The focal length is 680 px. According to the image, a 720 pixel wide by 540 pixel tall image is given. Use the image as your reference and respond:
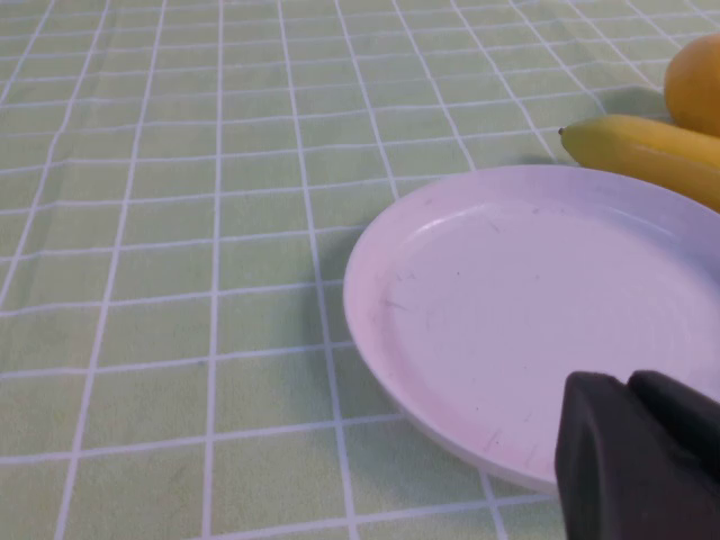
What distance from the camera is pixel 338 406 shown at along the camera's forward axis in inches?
10.33

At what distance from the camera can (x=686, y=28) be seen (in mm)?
519

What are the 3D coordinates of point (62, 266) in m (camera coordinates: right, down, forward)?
(-0.140, -0.006, 0.328)

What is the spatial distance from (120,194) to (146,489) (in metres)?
0.187

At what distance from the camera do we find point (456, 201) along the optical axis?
33.9 cm

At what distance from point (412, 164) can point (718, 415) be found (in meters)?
0.307

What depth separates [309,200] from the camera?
14.36 inches

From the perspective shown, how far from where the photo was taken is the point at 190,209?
14.16 inches

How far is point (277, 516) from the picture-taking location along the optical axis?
0.752 feet

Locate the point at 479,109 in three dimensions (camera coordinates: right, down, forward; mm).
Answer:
(79, -108, 434)

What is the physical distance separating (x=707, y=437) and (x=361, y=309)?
0.666ft

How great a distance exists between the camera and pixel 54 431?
0.257 metres

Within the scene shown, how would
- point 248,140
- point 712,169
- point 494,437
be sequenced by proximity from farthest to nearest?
point 248,140 > point 712,169 > point 494,437

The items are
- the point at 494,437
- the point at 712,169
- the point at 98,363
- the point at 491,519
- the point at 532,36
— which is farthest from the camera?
the point at 532,36

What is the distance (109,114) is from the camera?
438 mm

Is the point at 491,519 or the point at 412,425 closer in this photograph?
the point at 491,519

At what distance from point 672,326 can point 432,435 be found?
12.1 centimetres

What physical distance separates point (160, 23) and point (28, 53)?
102 millimetres

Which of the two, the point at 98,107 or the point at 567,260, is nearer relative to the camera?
the point at 567,260

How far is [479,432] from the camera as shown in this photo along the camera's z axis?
250mm

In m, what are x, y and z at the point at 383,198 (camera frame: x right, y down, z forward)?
(0.015, -0.043, 0.364)

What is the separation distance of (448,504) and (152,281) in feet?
0.560

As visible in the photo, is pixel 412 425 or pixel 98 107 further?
pixel 98 107
